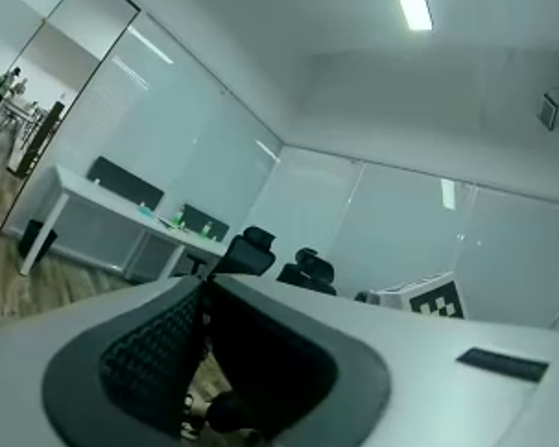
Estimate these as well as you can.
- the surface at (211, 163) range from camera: 3.04m.
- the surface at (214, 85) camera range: 2.72m.
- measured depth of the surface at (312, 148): 3.56m.
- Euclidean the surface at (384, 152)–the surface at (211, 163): 1.96m.
